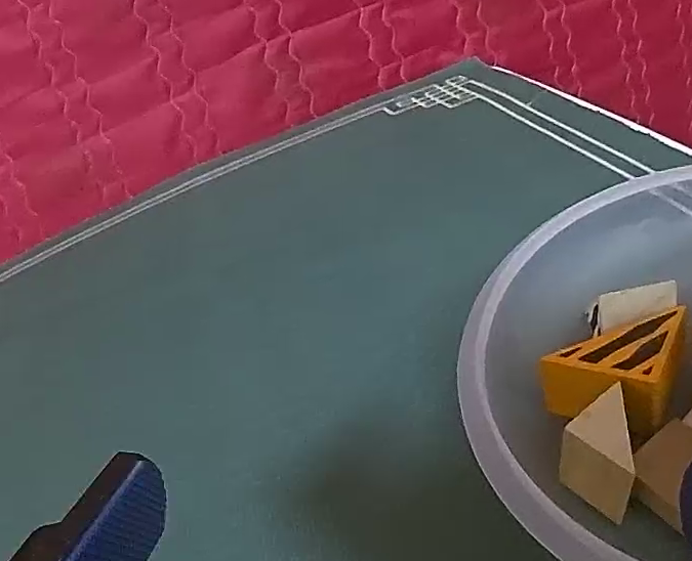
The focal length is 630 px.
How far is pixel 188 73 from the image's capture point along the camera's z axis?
1.845 ft

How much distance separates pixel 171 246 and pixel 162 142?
0.580 feet

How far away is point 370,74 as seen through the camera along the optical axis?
60.7 cm

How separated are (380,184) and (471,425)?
0.839ft

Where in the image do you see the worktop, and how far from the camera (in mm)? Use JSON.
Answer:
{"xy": [239, 331], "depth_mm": 334}

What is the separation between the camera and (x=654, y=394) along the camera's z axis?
0.588 feet

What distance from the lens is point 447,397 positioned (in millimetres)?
249

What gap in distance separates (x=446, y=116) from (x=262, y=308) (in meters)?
0.241

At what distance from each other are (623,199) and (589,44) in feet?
1.546

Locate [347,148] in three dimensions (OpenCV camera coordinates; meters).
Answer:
(0.000, -0.104, 0.493)

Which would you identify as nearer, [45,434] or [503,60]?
[45,434]

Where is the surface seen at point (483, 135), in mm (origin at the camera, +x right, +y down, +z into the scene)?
(97, -104, 438)

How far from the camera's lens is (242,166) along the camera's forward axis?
0.533 metres

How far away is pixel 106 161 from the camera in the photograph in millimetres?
572

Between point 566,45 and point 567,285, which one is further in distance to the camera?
point 566,45

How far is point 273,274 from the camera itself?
0.369 meters

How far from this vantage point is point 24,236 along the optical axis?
571mm

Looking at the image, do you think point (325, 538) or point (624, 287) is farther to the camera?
point (624, 287)
